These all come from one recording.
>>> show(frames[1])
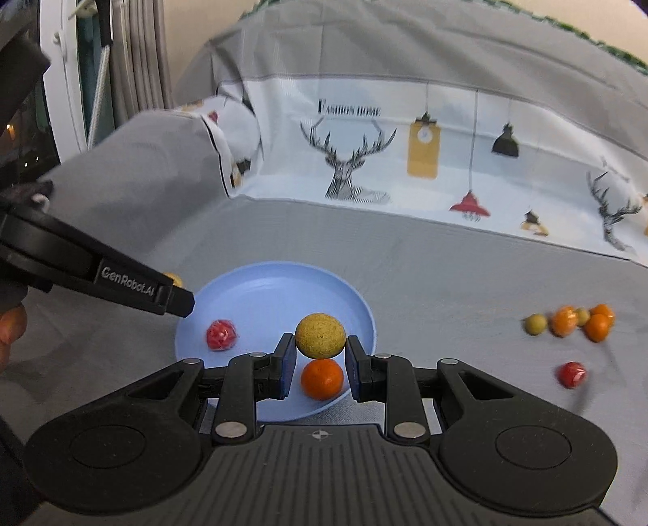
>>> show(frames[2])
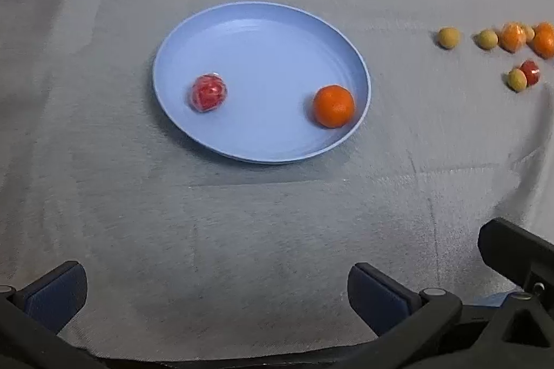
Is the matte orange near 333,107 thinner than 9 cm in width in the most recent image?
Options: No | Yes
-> Yes
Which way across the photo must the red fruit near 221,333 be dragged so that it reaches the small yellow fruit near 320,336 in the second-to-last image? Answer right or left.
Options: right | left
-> right
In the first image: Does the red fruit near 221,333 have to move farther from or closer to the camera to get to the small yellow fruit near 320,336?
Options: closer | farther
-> closer
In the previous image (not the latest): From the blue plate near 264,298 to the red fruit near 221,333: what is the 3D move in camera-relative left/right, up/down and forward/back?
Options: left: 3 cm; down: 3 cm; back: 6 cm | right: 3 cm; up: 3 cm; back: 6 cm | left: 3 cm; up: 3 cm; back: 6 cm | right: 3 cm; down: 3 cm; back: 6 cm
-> left: 3 cm; down: 3 cm; back: 6 cm
